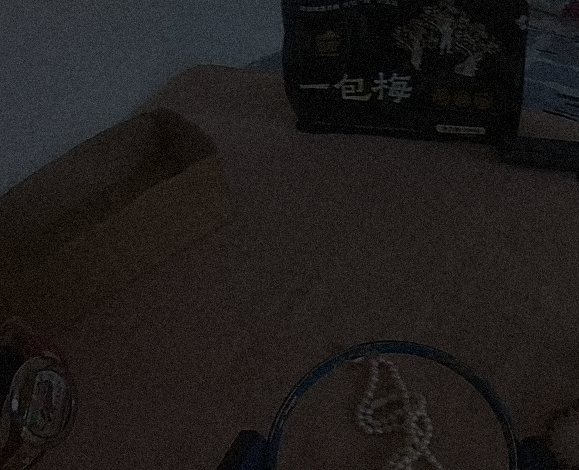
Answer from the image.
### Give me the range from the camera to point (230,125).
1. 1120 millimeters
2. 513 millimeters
2. 513 millimeters

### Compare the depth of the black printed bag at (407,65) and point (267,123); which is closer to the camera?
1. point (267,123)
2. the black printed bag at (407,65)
2. the black printed bag at (407,65)

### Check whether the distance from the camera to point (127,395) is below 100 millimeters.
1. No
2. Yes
1. No

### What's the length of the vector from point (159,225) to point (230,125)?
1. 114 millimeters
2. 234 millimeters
2. 234 millimeters

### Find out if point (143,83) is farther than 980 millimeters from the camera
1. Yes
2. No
2. No

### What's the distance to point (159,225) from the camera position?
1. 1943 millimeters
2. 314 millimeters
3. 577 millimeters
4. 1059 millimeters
2. 314 millimeters

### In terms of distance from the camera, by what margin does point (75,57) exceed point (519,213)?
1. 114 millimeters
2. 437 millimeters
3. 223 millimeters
3. 223 millimeters

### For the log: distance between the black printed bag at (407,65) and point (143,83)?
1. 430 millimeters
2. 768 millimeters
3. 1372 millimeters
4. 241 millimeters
1. 430 millimeters

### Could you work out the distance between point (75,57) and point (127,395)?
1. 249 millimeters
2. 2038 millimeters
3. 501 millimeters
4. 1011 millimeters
3. 501 millimeters

